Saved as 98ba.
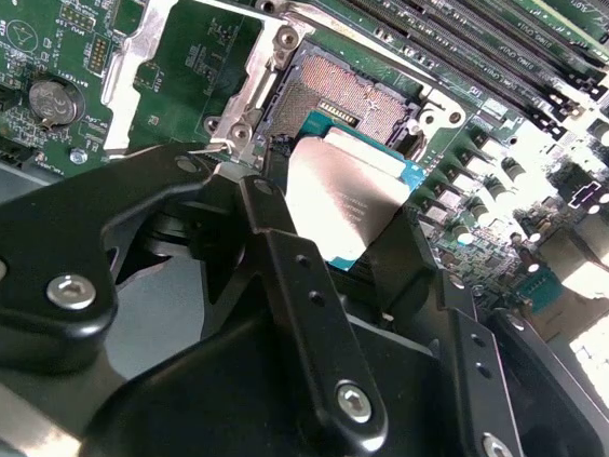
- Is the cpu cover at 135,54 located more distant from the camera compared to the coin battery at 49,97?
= no
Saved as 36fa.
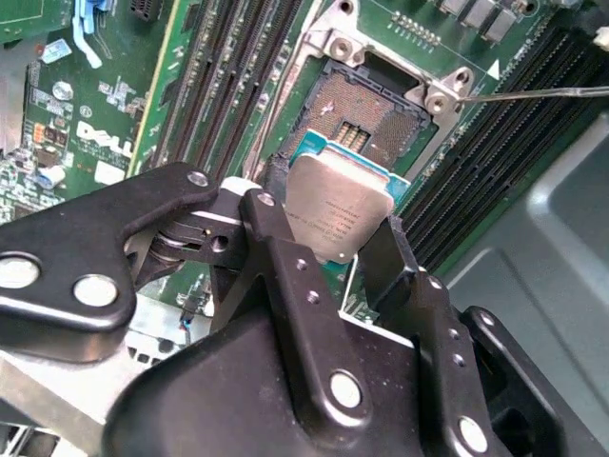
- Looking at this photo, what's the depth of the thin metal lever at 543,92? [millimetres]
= 119
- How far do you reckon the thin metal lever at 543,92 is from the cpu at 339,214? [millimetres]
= 79
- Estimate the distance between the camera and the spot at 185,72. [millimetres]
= 151
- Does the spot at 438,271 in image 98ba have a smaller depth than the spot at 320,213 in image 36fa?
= yes
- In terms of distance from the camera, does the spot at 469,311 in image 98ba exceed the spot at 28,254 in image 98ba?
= yes
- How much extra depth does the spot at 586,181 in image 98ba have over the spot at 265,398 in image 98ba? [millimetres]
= 132
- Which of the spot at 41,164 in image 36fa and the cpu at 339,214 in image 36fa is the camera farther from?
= spot at 41,164 in image 36fa
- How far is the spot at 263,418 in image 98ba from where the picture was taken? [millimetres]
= 62
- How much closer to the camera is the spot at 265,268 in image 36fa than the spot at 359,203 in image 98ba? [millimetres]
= 66
